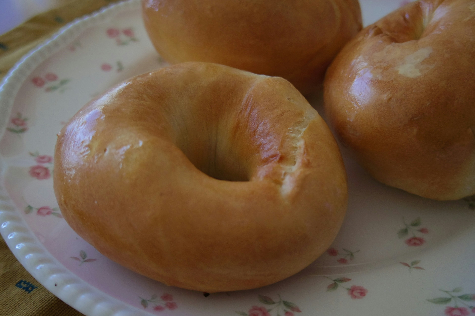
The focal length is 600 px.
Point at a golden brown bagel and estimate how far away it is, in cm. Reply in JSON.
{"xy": [180, 169], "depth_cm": 20.0}
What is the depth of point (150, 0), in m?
0.286
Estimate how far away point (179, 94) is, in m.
0.232
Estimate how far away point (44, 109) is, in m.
0.289
